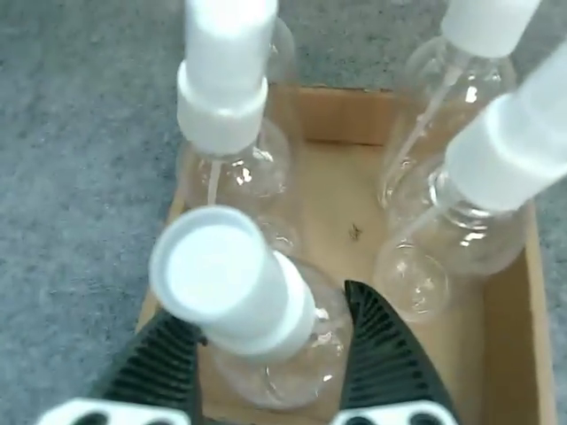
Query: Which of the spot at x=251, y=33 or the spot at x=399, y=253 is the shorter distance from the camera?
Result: the spot at x=251, y=33
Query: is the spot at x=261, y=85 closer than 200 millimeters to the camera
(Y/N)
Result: Y
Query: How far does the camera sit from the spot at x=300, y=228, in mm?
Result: 211 millimeters
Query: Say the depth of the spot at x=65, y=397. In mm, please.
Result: 185 millimeters
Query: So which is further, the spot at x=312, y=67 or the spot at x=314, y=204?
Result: the spot at x=312, y=67
